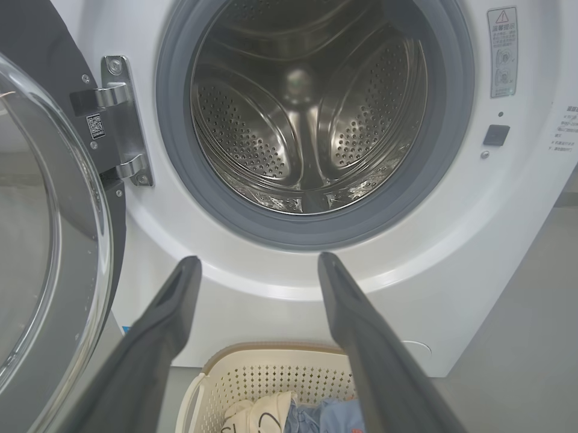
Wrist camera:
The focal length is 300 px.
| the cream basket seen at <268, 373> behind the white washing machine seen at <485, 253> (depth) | 3.4in |
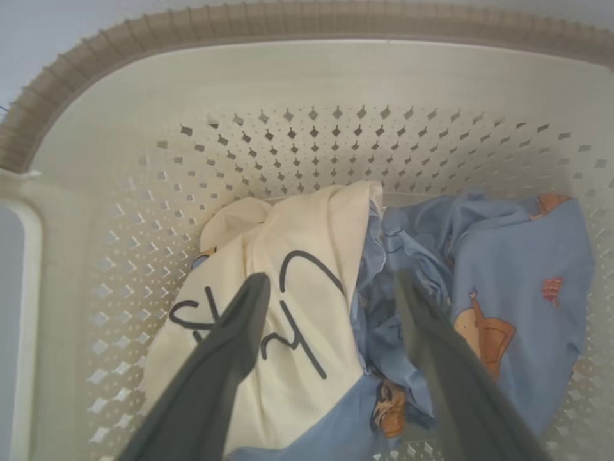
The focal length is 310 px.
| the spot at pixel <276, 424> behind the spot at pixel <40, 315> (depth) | 1.2in |
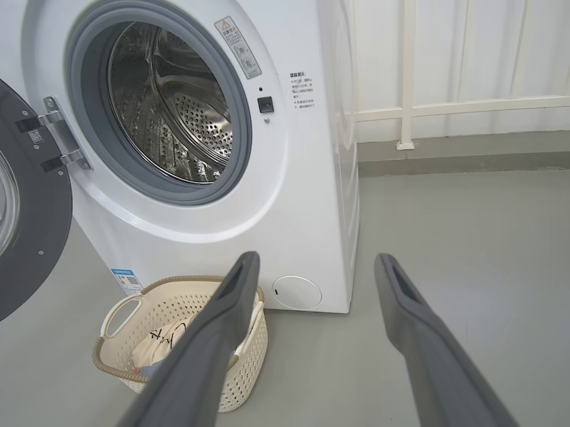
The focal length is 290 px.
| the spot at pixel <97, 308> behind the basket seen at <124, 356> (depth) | 10.2in |
